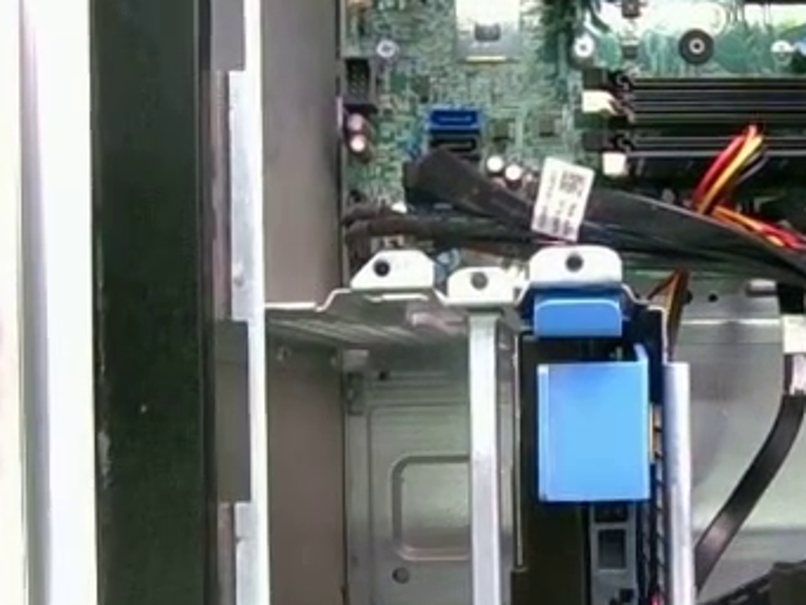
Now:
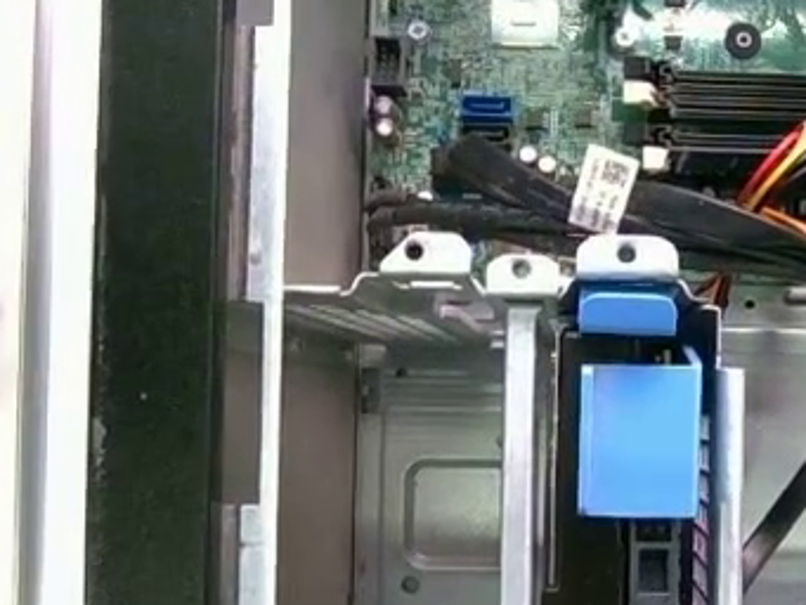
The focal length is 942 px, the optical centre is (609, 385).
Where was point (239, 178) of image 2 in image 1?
[221, 210]
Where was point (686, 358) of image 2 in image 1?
[635, 354]
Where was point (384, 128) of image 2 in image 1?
[357, 144]
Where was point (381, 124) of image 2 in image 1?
[355, 140]
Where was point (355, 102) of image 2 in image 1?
[329, 121]
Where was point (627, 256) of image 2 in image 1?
[575, 265]
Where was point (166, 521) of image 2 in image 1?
[168, 520]
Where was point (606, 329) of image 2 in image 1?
[558, 332]
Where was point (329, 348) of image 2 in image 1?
[315, 355]
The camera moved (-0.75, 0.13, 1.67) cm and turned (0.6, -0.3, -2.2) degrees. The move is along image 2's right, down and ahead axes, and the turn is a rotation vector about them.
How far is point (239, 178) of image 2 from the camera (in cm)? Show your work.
Same point in image 1: (221, 210)
Lens distortion: small
With the camera's turn undone = (221, 210) rotated by (-0.6, 0.3, 2.2) degrees = (234, 206)
Shift in y = 206 - 178 = 28 px
Pixels from centre = 206 - 385 = -179 px
Depth = (focal length × move down - pixels from centre × move ahead) / shift = (942 × 0.13 - (-179) × 1.67) / 28 = (122.46 - (-298.93)) / 28 = 421.39 / 28 = 15.0 cm
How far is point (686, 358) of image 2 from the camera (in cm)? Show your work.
Same point in image 1: (635, 354)
Lens distortion: small
With the camera's turn undone = (635, 354) rotated by (-0.6, 0.3, 2.2) degrees = (641, 365)
Shift in x = 641 - 686 = -45 px
Pixels from centre = 641 - 609 = 32 px
Depth = (focal length × move right - pixels from centre × move ahead) / shift = (942 × (-0.75) - 32 × 1.67) / (-45) = (-706.5 - 53.44) / (-45) = -759.94 / (-45) = 16.9 cm
